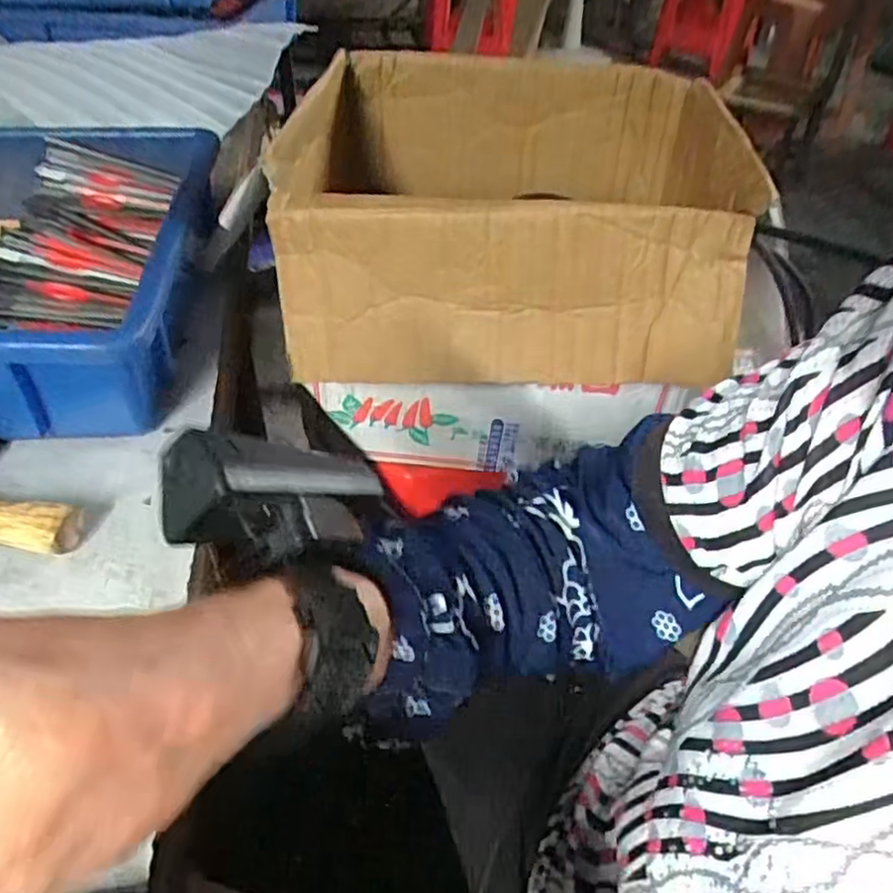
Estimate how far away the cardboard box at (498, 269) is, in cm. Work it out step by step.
Endpoints: (270, 193), (777, 199)
Real span ≈ 38.1 cm
Span in the image = √((777 − 270)² + (199 − 193)²) = 507 px
Focal length ≈ 710 px
Distance from the camera = focal length × real span ÷ span in the image = 710 × 38.1 ÷ 507 = 53.4 cm
